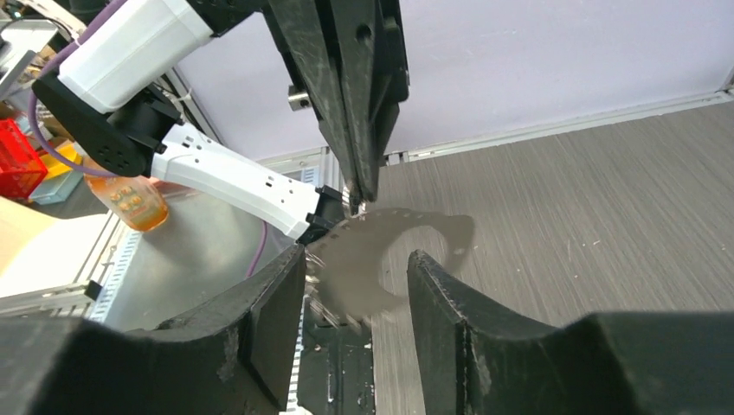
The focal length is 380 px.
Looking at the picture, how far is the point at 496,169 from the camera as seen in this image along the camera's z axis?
663mm

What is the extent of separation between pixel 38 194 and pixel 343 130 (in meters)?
2.916

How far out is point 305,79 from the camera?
188 millimetres

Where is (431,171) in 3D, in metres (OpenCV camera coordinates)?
(0.128, -0.076, 0.697)

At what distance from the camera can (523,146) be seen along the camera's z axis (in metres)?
0.686

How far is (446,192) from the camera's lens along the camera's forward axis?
65.5 cm

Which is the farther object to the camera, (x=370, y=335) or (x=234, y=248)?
(x=234, y=248)

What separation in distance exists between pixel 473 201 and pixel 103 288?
68.5 centimetres

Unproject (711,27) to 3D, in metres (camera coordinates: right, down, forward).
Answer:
(0.594, -0.315, 0.633)

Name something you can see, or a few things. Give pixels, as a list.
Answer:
- keyring (363, 259)

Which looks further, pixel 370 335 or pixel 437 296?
pixel 370 335

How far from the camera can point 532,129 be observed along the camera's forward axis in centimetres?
72.1

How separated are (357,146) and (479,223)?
1.490 ft

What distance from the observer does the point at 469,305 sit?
0.088 metres

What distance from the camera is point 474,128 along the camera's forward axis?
2.567 ft

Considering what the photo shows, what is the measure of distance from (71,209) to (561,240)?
2505mm

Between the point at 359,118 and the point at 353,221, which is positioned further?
the point at 353,221

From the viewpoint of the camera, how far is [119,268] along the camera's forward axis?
70.9cm
